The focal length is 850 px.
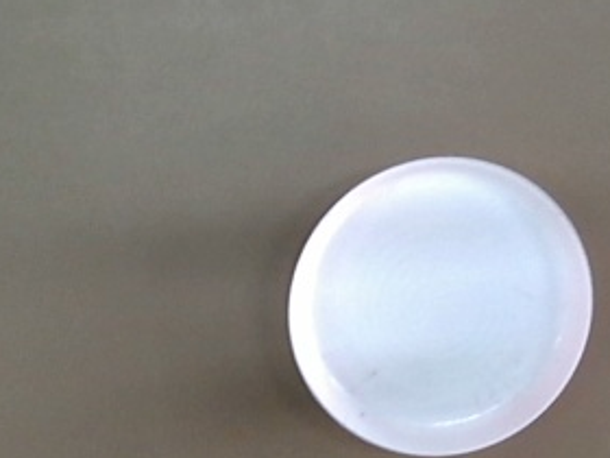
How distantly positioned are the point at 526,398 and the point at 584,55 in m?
0.211

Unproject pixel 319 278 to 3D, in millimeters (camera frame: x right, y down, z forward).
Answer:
(9, 31, 515)

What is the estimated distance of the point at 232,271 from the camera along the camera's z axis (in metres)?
0.519

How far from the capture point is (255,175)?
0.511m

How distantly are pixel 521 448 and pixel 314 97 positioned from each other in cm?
26.1

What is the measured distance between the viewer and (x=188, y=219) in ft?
1.687

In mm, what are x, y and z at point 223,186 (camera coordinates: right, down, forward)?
(-47, -24, 512)

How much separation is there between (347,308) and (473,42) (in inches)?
6.84

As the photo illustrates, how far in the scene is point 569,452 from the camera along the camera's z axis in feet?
1.763

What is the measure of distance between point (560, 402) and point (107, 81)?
13.43 inches

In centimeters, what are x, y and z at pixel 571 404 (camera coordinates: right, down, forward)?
(17.5, 11.5, 53.3)

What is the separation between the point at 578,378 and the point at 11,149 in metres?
0.374

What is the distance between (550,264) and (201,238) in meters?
0.214

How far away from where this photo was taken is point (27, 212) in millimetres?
513

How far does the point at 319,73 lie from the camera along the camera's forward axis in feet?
1.654

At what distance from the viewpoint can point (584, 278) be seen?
0.502 meters

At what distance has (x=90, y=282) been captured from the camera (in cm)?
51.9

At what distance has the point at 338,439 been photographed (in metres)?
0.534
